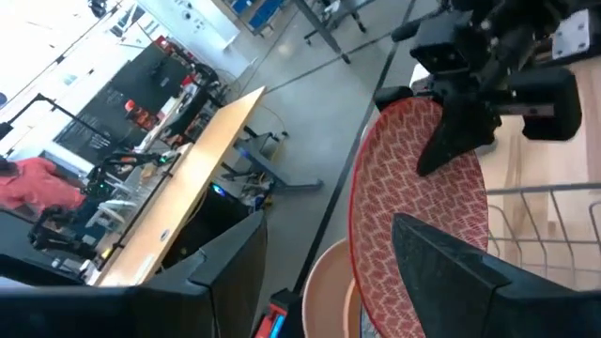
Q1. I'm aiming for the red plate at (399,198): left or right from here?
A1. right

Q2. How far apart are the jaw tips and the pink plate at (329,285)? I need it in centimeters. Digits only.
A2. 32.5

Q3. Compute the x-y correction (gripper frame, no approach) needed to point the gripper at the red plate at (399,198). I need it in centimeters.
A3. right: 7.3 / down: 5.7

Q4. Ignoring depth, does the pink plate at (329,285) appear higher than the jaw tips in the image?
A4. no

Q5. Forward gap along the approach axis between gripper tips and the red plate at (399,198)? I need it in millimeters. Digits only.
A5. 145

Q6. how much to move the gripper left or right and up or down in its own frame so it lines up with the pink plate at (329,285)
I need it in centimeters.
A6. right: 2.4 / down: 22.6

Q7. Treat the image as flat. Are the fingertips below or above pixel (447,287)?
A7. above

